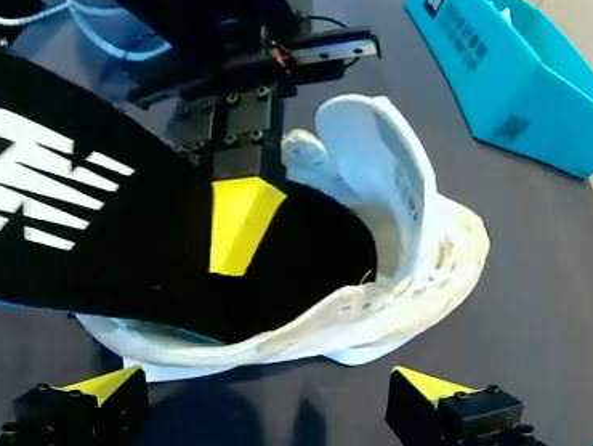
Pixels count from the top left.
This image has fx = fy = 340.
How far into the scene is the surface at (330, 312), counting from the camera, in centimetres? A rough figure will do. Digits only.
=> 13
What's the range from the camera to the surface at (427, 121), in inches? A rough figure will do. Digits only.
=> 14
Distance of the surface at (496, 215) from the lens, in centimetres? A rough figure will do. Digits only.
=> 33
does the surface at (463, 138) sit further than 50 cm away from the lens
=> nope
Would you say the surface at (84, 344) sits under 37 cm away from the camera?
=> yep
